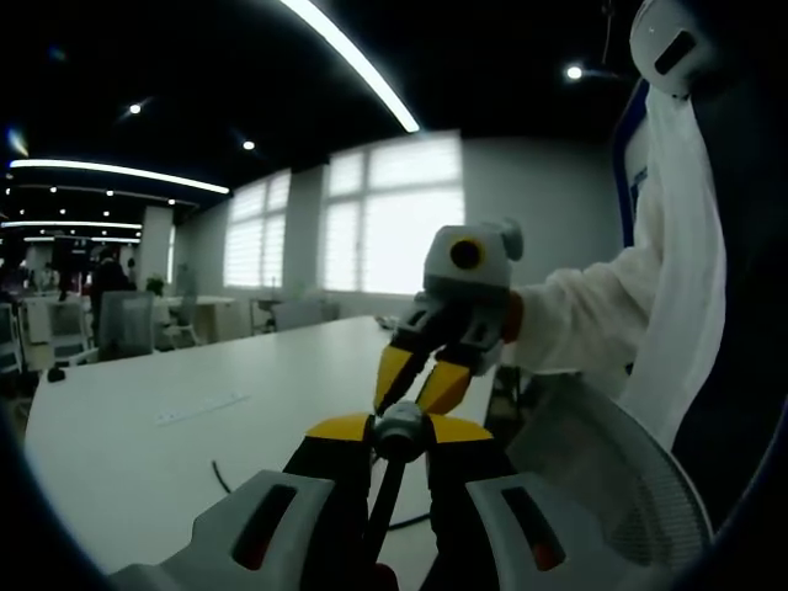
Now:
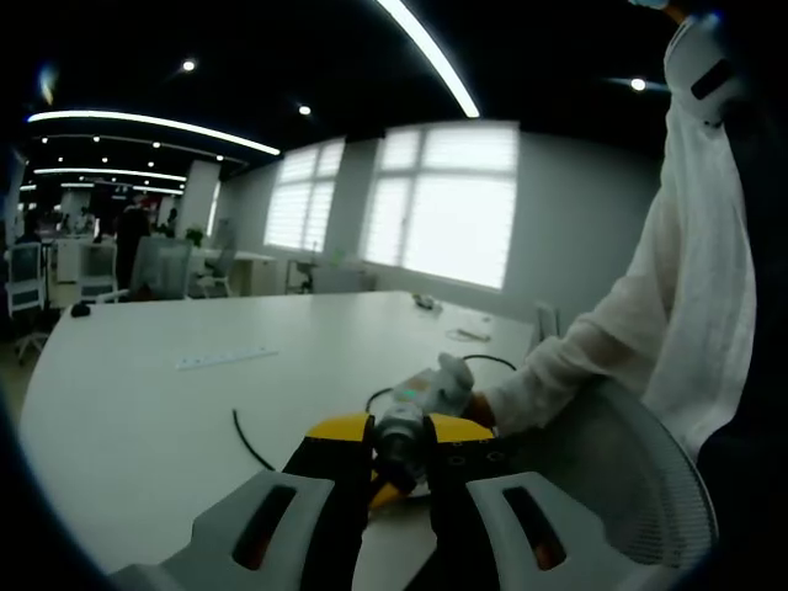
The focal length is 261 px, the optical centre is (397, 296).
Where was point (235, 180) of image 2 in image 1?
[189, 223]
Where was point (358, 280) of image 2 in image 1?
[321, 310]
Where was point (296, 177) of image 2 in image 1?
[247, 214]
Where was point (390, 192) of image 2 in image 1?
[341, 218]
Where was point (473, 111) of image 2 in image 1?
[412, 125]
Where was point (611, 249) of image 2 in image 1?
[566, 238]
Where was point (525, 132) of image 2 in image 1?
[466, 138]
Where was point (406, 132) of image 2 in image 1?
[350, 155]
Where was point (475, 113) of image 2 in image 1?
[415, 127]
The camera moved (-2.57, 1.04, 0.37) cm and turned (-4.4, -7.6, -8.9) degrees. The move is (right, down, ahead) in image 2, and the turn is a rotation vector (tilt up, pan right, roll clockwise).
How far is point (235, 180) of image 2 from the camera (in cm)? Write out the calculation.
Same point in image 1: (189, 223)
Lens distortion: too large to triangulate
Depth ≈ 481.9 cm
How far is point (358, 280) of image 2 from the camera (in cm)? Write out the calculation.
Same point in image 1: (321, 310)
Lens distortion: small
Corrected for the turn = (321, 310) rotated by (4.4, 7.6, 8.9) degrees = (358, 281)
Disparity in y = 281 - 280 = 1 px, too small to triangulate
Depth ≈ 194.2 cm
